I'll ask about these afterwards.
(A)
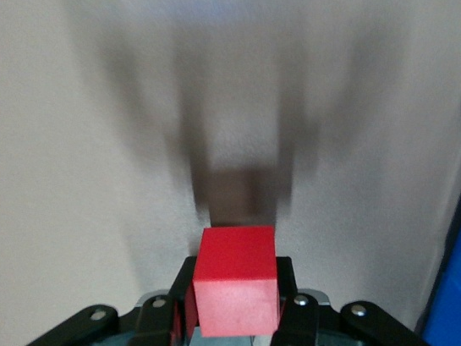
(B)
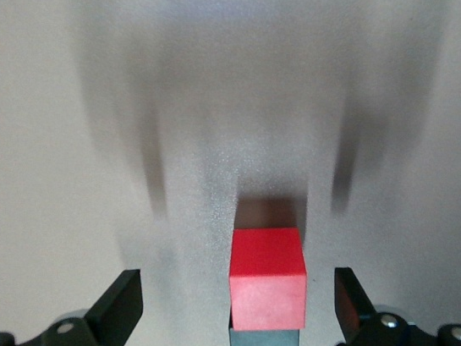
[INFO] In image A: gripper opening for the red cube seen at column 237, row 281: 3.4 cm
